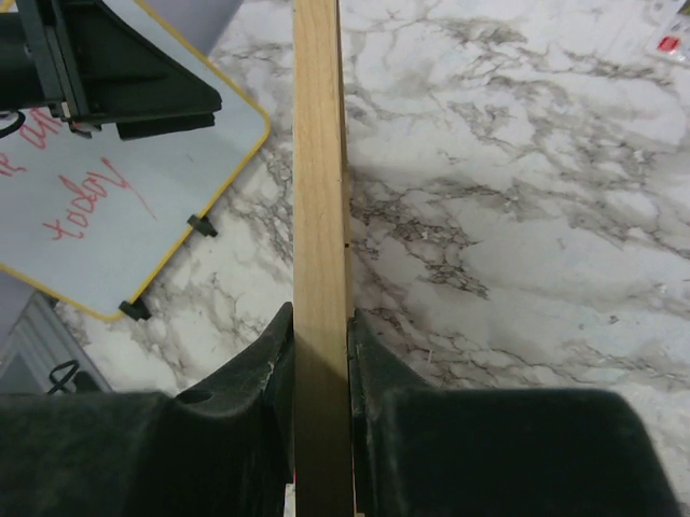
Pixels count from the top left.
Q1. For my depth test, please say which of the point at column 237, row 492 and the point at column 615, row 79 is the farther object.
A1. The point at column 615, row 79

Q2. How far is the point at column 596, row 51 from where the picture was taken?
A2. 414 mm

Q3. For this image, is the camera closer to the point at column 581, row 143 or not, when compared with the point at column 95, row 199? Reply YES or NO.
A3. YES

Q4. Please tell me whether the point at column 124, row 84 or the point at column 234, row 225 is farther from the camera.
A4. The point at column 234, row 225

